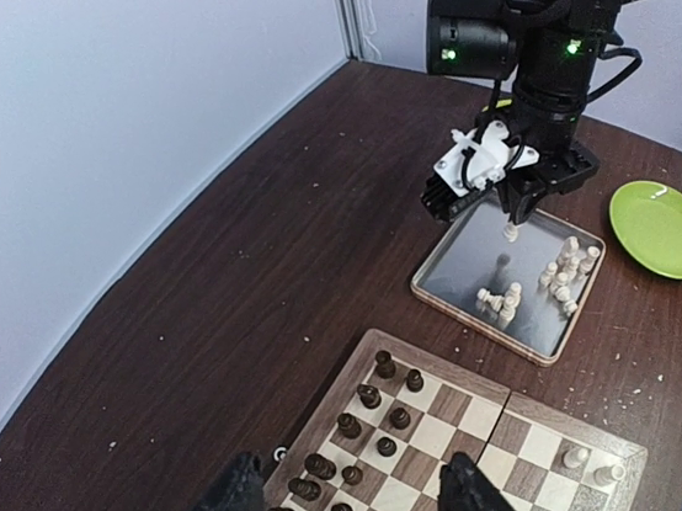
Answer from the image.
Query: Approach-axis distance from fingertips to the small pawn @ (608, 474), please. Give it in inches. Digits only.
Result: 4.2
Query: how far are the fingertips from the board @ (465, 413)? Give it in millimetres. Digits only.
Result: 261
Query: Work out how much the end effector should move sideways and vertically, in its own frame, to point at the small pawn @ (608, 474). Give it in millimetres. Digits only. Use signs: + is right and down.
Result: 213, 183
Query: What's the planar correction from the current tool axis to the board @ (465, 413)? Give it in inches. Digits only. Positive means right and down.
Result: 3.8, 6.5
